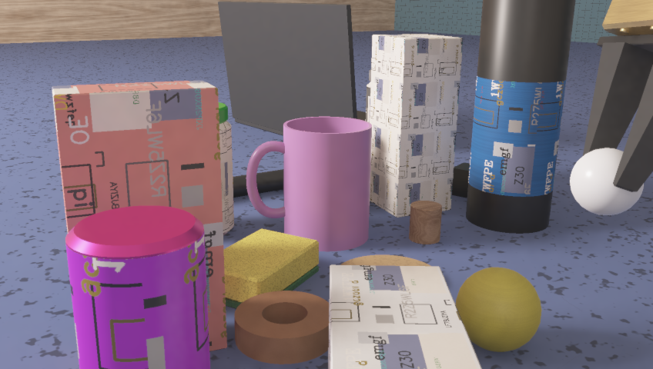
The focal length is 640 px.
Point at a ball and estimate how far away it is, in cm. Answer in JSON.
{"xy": [499, 309], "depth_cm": 40.6}
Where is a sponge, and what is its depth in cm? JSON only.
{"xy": [267, 264], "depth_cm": 49.7}
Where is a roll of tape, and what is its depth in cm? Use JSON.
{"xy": [279, 337], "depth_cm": 41.2}
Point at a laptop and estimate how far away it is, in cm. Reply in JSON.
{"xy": [288, 61], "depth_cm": 102.4}
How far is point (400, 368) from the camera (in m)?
0.273
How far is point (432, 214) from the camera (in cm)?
61.3
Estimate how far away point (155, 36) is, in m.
3.519
